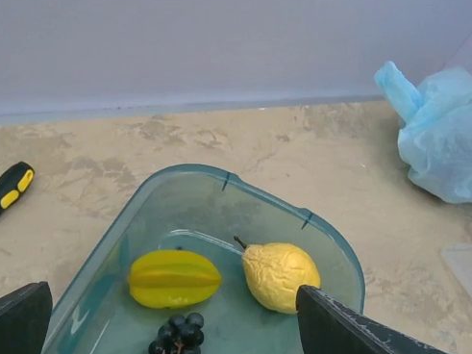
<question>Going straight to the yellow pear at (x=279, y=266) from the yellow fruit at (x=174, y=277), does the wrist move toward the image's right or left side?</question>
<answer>right</answer>
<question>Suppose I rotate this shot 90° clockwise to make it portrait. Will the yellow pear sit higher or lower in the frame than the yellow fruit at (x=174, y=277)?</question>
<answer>lower</answer>
